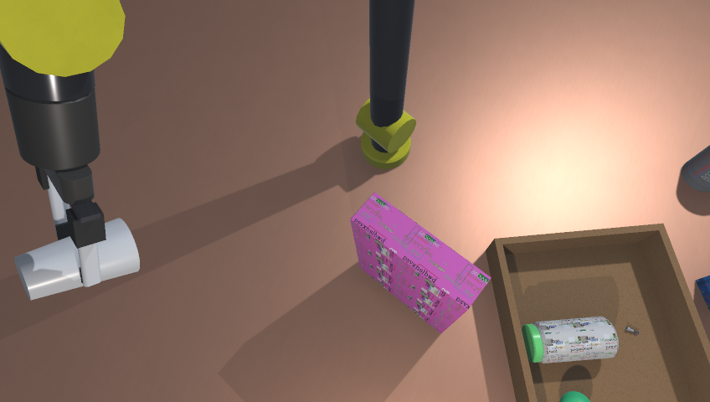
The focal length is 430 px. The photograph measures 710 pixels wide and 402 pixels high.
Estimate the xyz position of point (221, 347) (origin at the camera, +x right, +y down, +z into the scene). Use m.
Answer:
(-0.249, 0.273, 0.799)

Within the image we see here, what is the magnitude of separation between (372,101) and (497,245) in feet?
1.123

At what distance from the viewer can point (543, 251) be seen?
82.9 centimetres

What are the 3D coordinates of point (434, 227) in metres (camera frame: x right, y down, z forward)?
(0.162, 0.053, 0.865)

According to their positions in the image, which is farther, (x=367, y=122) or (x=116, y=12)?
(x=367, y=122)

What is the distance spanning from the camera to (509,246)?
0.783m

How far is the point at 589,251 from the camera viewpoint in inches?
32.42

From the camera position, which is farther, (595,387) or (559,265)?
(559,265)

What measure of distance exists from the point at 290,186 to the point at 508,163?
468mm

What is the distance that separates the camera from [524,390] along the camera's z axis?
26.92 inches

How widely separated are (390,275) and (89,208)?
17.34 inches

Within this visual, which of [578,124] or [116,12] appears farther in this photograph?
[578,124]

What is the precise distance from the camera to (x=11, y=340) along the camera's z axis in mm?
829

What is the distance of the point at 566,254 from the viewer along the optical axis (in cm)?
82.4

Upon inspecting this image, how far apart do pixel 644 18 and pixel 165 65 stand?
1.186m

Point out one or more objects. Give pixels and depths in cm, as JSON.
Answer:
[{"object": "box", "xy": [414, 264], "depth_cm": 56.2}, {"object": "jar", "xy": [570, 340], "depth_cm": 70.0}, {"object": "cup", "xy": [64, 266], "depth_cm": 45.3}]

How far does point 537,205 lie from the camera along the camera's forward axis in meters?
0.870

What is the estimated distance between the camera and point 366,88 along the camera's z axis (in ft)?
3.318
